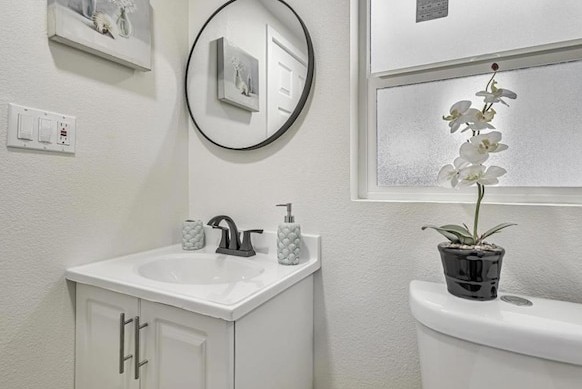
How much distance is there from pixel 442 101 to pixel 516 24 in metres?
0.27

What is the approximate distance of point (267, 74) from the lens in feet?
3.78

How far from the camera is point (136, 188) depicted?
114 centimetres

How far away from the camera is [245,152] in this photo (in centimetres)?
122

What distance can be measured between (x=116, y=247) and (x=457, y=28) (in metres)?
1.32

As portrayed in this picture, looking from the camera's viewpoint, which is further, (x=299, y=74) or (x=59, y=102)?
(x=299, y=74)

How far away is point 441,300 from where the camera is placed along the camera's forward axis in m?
0.72

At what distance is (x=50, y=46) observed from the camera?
890 mm

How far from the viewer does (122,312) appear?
848 mm

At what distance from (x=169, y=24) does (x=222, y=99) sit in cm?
38

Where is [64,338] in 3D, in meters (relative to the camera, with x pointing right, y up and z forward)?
(-0.67, -0.42, 0.94)

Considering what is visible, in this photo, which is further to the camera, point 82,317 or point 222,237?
point 222,237

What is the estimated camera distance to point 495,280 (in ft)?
2.35

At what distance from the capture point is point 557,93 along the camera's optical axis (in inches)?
33.2

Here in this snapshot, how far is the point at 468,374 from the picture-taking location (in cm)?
65

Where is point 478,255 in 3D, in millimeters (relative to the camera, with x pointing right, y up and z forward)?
(426, -138, 705)

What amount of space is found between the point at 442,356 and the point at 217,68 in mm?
1202

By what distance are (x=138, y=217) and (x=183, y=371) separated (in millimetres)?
609

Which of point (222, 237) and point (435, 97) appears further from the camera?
point (222, 237)

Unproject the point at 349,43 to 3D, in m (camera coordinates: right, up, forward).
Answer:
(0.20, 0.50, 1.03)

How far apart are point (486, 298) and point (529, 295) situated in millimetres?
190
